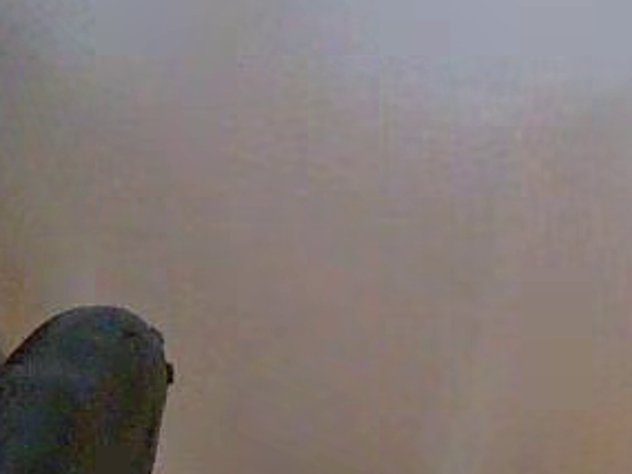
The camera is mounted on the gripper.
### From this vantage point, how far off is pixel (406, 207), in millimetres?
440

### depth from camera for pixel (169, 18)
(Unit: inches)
17.7

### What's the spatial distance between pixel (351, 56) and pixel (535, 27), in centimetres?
9.1

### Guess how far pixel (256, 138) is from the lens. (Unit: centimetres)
47.0

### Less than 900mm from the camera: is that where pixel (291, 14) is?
Yes

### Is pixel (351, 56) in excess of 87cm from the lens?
No

